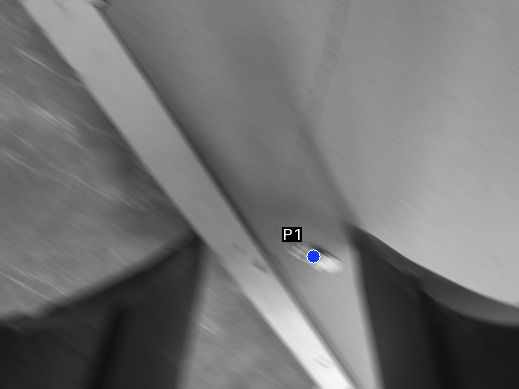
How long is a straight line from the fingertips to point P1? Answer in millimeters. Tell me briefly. The distance separating point P1 from the fingertips is 16 millimetres.
